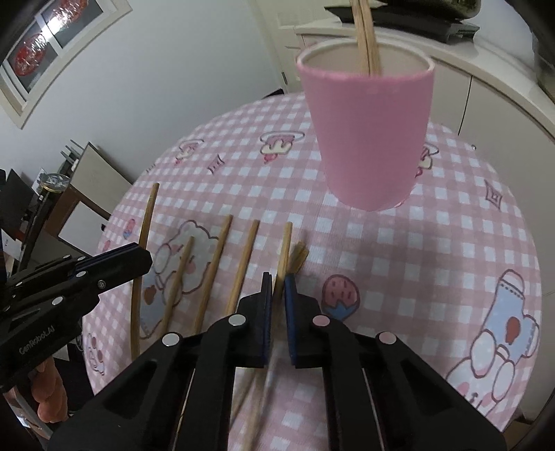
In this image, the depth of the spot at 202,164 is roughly 25 cm.
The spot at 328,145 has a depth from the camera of 12 cm.
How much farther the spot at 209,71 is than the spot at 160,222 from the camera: 88 cm.
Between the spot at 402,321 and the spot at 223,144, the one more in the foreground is the spot at 402,321.
